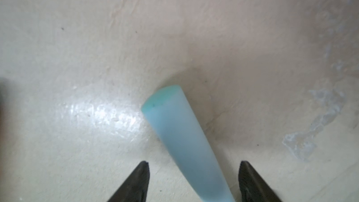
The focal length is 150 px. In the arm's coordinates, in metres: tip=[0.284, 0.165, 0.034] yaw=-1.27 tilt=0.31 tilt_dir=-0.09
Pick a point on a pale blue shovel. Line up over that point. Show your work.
Pale blue shovel: at (179, 132)
Spot straight below the gripper: (194, 174)
Offset right in the picture ≈ -0.009 m
Offset up in the picture ≈ 0.029 m
Picture right, in the arm's axes = (cos(yaw), sin(yaw)) = (cos(-1.27), sin(-1.27)) = (0.296, -0.955)
Picture up, in the arm's axes = (-sin(yaw), cos(yaw)) = (0.955, 0.296)
Move = offset right * picture right + offset up * picture up = -0.009 * (0.296, -0.955) + 0.029 * (0.955, 0.296) = (0.025, 0.017) m
Target = tip + move = (0.284, 0.165) + (0.025, 0.017) = (0.309, 0.182) m
Length of the move = sqrt(0.025^2 + 0.017^2) = 0.030 m
Lined up to begin with (within 0.02 m)? 0.030 >= 0.02, so no
